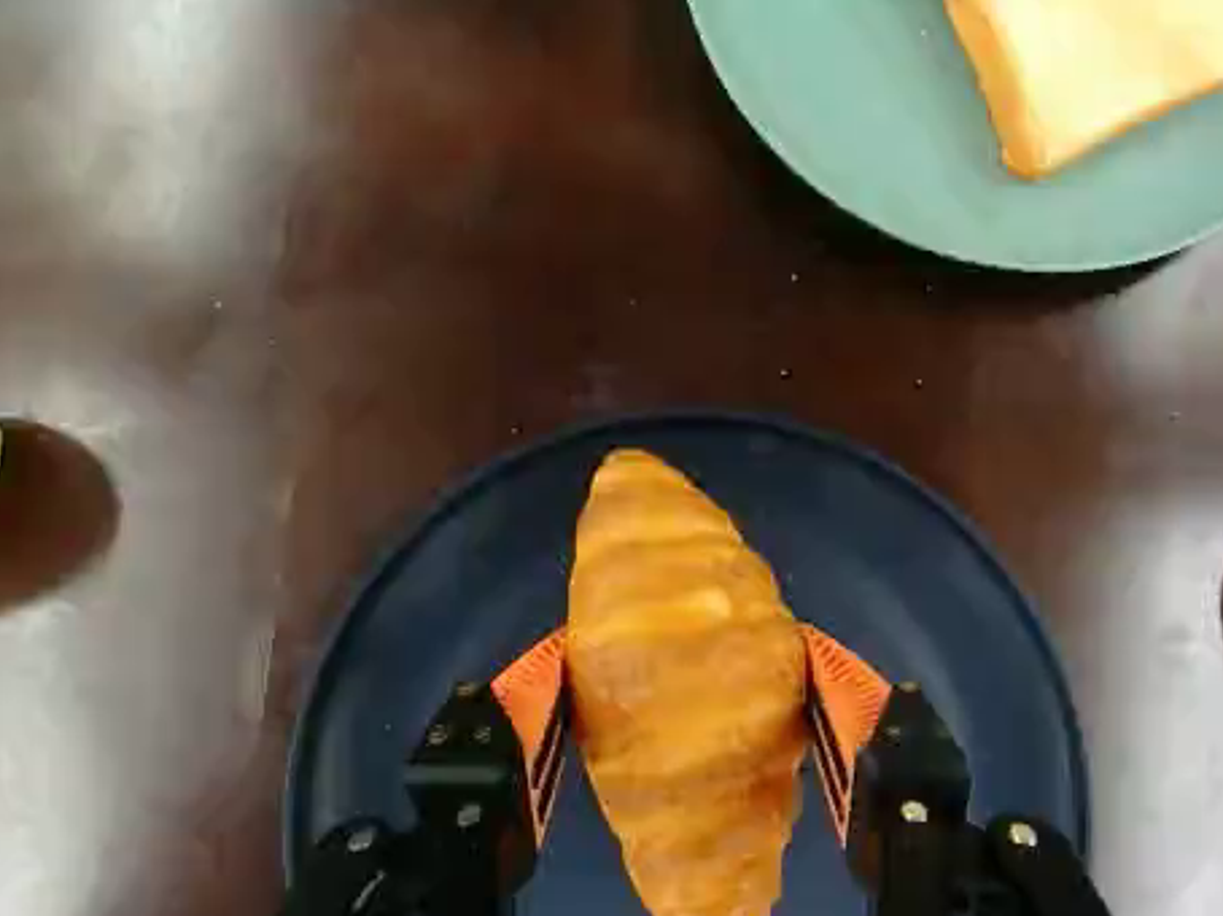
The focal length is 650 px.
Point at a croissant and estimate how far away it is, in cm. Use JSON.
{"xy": [688, 707], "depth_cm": 15.7}
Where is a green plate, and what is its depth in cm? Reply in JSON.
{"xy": [812, 111], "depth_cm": 23.4}
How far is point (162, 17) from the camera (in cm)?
23.9
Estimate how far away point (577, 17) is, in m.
0.243
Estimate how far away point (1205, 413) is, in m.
0.239
